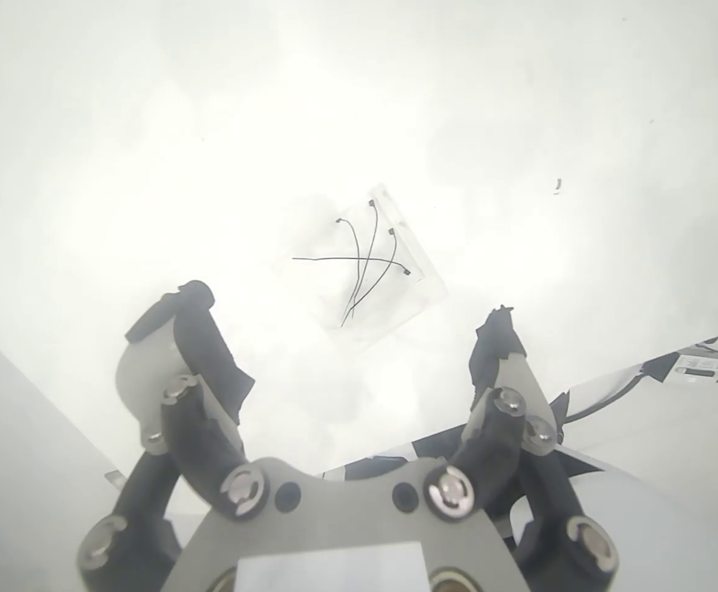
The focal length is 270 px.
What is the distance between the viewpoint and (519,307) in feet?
0.840

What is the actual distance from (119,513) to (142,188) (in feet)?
0.685

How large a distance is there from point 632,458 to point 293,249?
74.83 inches

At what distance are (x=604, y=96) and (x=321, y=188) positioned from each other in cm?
21.6

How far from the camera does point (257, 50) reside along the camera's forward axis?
7.04 inches

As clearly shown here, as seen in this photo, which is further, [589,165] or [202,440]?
[589,165]

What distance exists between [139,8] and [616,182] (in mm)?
356

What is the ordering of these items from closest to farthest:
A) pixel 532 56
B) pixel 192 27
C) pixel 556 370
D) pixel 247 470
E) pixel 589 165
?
pixel 247 470, pixel 192 27, pixel 532 56, pixel 589 165, pixel 556 370

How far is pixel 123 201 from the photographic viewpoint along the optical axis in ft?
0.646

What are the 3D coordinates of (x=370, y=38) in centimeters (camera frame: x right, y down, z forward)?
(0.7, -16.7, 18.3)

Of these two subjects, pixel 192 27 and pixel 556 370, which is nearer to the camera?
pixel 192 27

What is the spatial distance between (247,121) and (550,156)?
22.5cm

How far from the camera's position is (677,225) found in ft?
0.805

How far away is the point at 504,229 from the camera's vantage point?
231 mm

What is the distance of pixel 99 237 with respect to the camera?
20.3 centimetres

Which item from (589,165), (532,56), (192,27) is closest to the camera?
(192,27)

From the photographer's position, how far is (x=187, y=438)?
0.069m

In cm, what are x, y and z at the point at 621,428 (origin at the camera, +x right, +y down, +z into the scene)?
(117.1, 59.5, 124.4)

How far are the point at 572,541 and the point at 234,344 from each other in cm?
23.9

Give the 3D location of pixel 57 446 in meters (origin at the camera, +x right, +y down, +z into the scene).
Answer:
(-1.303, 0.650, 1.129)

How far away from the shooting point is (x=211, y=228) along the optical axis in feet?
0.683

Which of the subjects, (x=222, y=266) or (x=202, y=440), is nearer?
(x=202, y=440)

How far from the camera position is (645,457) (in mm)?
1310
